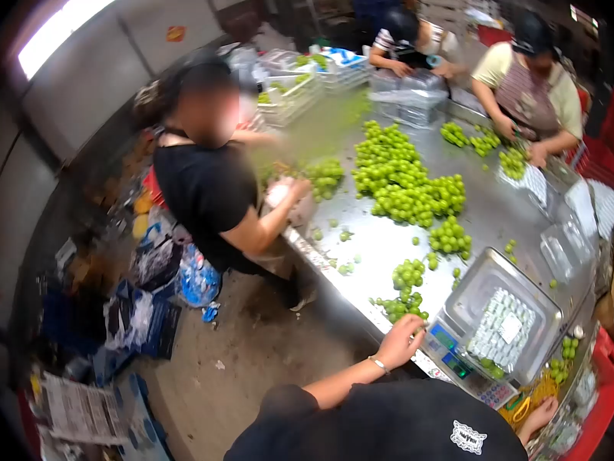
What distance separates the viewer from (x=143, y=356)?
148.1 centimetres

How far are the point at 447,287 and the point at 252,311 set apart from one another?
1.34 metres

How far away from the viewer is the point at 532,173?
596mm

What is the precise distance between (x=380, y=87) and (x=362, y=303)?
987 mm

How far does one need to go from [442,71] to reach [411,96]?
0.22 m

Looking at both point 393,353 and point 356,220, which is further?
point 356,220

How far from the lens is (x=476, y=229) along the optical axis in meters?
0.64

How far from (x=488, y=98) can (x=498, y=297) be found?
85.8 centimetres

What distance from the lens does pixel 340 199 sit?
855mm

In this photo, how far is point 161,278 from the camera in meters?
1.75

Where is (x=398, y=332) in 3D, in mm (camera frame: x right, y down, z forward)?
(177, 198, 403)

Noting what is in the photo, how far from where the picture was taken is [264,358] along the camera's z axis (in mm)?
1337

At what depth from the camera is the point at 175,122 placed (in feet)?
1.66

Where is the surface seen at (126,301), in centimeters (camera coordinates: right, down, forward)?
(-182.0, 67.5, 176.0)

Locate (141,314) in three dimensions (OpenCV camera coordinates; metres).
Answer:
(-1.272, 0.615, 1.374)

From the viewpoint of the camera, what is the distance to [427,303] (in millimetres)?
552

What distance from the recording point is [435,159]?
1.09 metres

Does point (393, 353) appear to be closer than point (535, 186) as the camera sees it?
Yes

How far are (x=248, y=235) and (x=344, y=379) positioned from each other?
39.9 cm

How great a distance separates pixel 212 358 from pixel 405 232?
1.51 m
